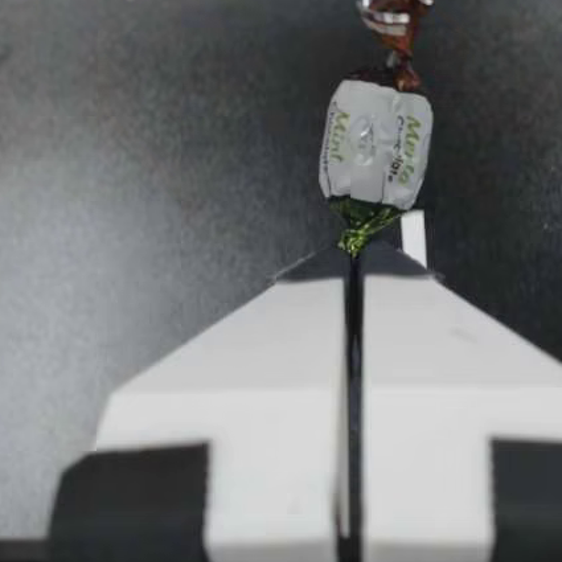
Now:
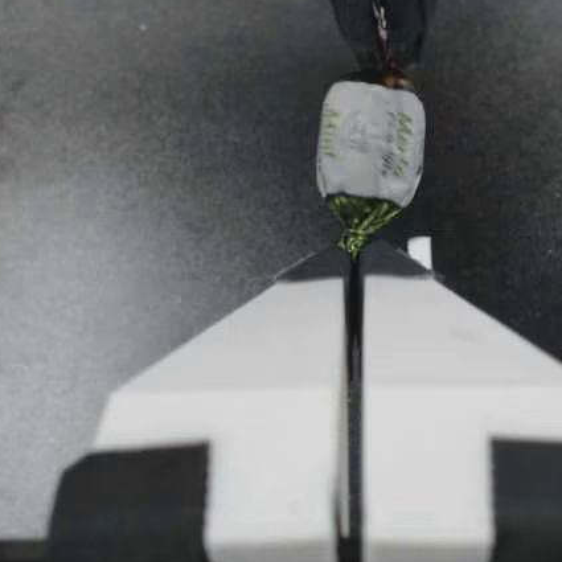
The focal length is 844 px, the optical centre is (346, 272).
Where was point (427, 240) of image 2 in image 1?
[420, 214]
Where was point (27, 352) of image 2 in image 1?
[16, 330]
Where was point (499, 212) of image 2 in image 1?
[493, 186]
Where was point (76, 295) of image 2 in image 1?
[65, 273]
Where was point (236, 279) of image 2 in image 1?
[226, 257]
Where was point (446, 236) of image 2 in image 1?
[439, 210]
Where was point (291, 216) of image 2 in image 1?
[282, 191]
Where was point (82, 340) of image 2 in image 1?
[72, 318]
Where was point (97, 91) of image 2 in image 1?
[83, 64]
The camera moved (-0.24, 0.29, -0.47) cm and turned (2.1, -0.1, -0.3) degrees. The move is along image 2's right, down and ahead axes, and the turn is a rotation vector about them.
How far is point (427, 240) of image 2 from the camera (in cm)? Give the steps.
Same point in image 1: (420, 214)
Lens distortion: small
Corrected for the turn = (420, 214) rotated by (-2.1, 0.1, 0.3) degrees = (422, 245)
Disparity in x = 422 − 427 = -5 px, too small to triangulate
Depth by eye ≈ 35.8 cm
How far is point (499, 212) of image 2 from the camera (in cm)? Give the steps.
Same point in image 1: (493, 186)
Lens distortion: small
Corrected for the turn = (493, 186) rotated by (-2.1, 0.1, 0.3) degrees = (494, 218)
Disparity in y = 218 − 212 = 6 px, too small to triangulate
Depth by eye ≈ 35.9 cm
